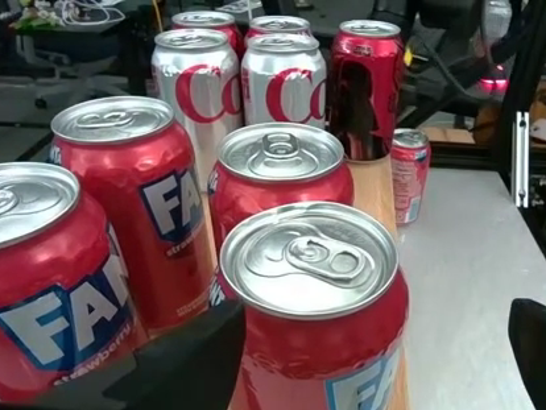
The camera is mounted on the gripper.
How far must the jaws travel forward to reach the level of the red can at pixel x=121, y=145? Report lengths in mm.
93 millimetres or so.
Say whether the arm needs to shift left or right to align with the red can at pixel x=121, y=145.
Going by the photo, left.
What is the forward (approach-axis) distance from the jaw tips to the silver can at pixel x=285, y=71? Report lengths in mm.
232 millimetres more.
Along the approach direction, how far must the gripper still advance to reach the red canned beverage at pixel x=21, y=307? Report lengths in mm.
22 millimetres or so.
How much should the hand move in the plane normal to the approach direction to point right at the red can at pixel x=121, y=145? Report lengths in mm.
In the gripper's frame, pointing the fingers straight at the red can at pixel x=121, y=145 calls for a shift of 104 millimetres to the left and 32 millimetres up.
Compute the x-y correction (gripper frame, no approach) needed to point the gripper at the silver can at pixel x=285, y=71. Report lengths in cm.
Move 4.7 centimetres to the left and 6.6 centimetres up.
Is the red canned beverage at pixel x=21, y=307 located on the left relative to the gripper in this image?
Yep
